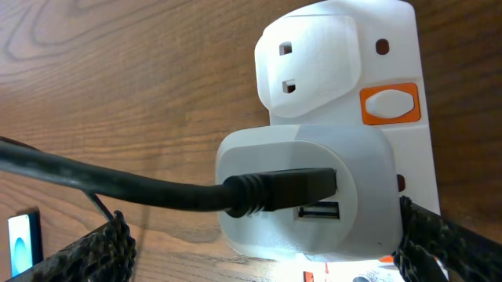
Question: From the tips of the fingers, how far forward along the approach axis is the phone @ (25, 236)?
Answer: approx. 6.2 inches

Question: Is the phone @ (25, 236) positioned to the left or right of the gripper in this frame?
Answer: left

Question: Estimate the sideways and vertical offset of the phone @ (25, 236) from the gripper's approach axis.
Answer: left 10.8 inches; down 6.5 inches

